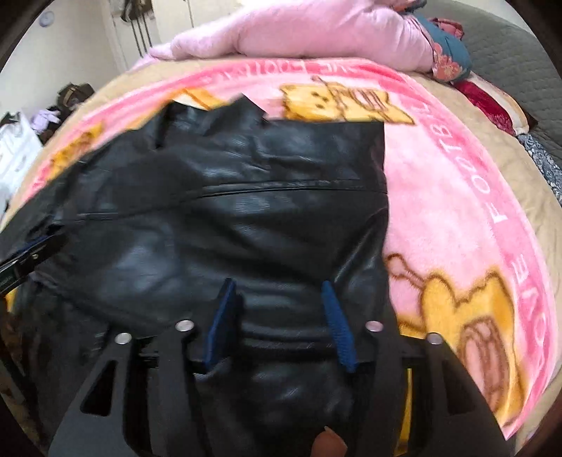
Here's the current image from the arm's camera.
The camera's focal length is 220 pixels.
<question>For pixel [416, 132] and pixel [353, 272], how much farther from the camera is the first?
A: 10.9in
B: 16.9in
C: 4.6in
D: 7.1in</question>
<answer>C: 4.6in</answer>
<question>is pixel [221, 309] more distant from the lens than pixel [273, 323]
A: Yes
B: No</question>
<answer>B: No</answer>
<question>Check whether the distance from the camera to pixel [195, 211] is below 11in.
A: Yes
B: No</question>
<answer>A: Yes</answer>
